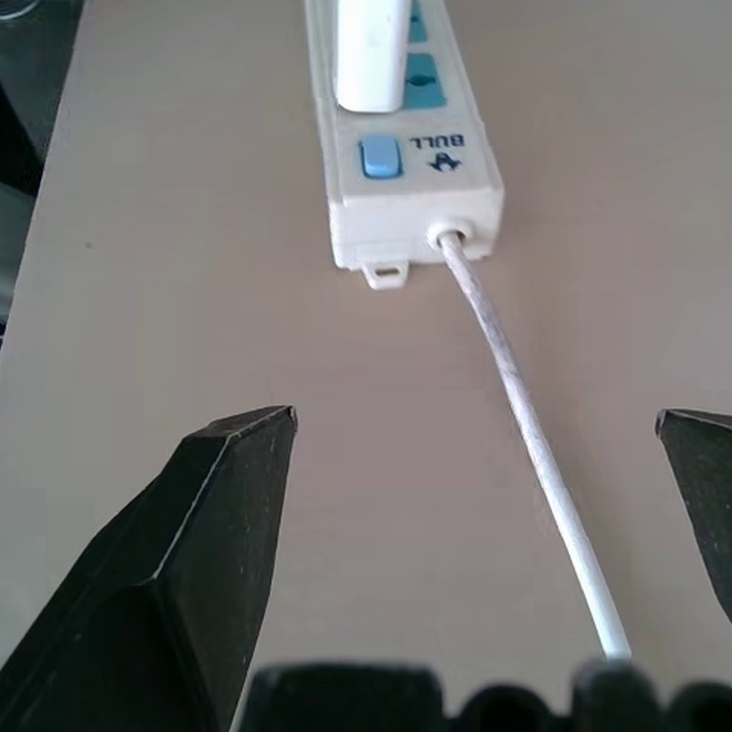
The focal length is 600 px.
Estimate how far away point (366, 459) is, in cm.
18.3
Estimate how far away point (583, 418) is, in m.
0.197
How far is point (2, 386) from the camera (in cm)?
18.2
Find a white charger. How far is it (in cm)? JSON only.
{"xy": [371, 52], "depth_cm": 18.8}
